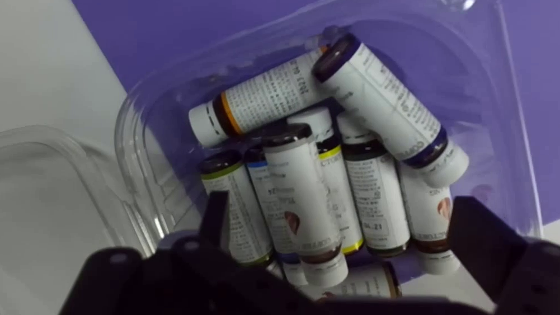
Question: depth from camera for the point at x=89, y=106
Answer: 22 cm

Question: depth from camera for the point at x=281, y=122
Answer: 21 cm

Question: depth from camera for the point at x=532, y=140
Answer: 22 cm

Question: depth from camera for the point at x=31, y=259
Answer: 25 cm

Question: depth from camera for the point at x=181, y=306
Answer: 12 cm

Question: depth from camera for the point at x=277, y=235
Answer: 21 cm

